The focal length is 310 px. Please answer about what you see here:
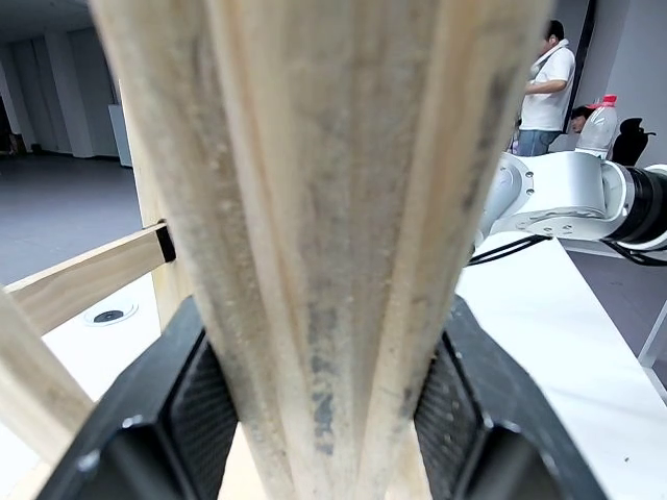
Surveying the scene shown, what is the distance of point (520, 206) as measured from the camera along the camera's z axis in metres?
0.278

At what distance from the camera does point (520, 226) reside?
0.956 ft

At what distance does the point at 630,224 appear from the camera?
280 millimetres

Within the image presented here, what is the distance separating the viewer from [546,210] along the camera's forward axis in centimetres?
27.6

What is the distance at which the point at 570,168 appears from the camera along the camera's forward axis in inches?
10.81

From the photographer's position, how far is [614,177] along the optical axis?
276 millimetres

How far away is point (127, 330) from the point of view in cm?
45.0

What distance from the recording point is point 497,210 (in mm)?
278

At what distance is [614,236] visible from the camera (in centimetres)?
29.5
